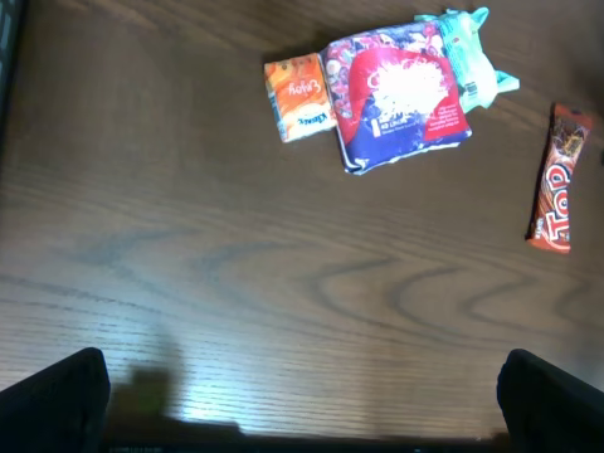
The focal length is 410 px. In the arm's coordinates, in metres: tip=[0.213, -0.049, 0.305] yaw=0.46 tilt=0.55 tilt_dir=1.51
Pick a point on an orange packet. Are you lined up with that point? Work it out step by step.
Orange packet: pixel (295, 76)
Going straight down, the gripper lands at: (207, 265)
Error right in the picture ≈ 0.075 m
Error up in the picture ≈ 0.181 m
Picture right, in the arm's axes = (cos(yaw), sin(yaw)) = (cos(0.46), sin(0.46)) = (0.896, 0.444)
Picture up, in the arm's axes = (-sin(yaw), cos(yaw)) = (-0.444, 0.896)
Move = error right · picture right + error up · picture up = 0.075 · (0.896, 0.444) + 0.181 · (-0.444, 0.896) = (-0.013, 0.195) m
New position = tip + move = (0.213, -0.049) + (-0.013, 0.195) = (0.200, 0.146) m
Length of the move = √((-0.013)² + 0.195²) = 0.195 m
Lined up (within 0.02 m)? 0.195 ≥ 0.02, so no
